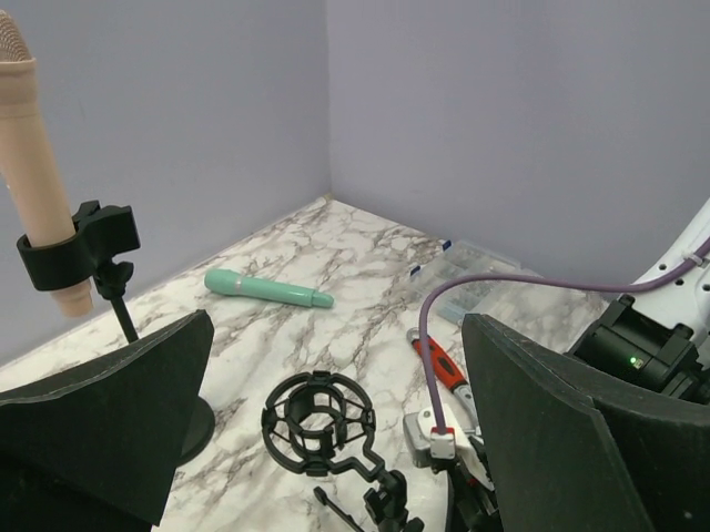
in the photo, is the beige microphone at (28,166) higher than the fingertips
Yes.

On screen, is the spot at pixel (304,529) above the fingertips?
No.

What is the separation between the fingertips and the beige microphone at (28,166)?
30.1 cm.

